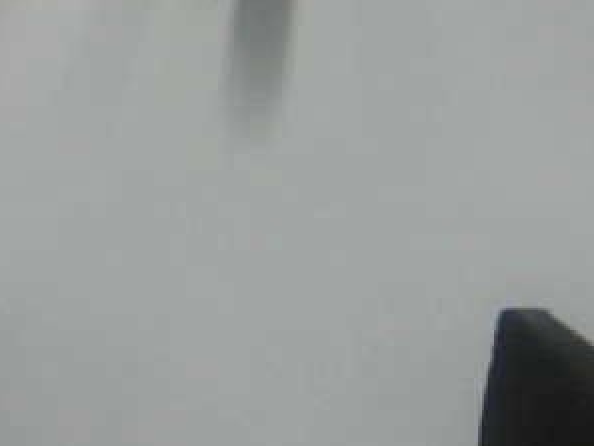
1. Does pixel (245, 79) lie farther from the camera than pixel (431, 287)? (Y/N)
Y.
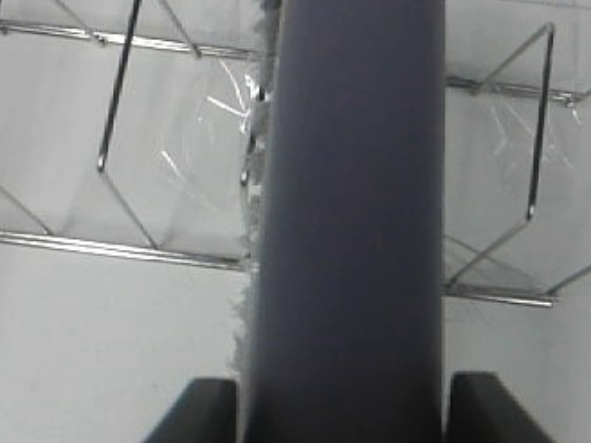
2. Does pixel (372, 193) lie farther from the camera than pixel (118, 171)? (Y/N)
N.
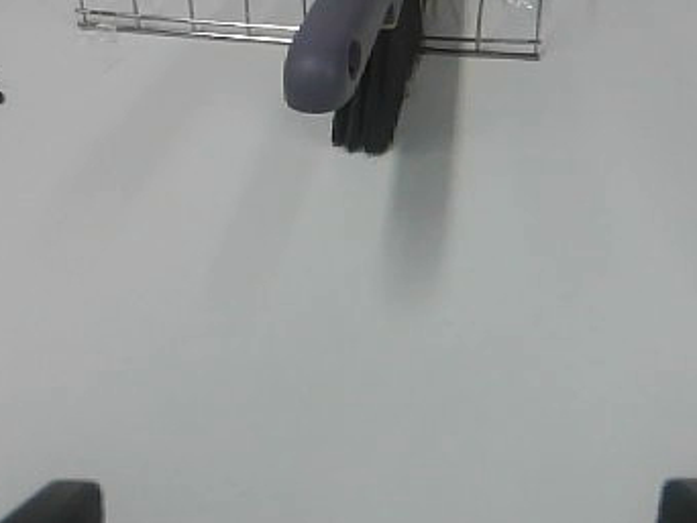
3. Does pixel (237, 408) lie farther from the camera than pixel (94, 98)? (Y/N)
N.
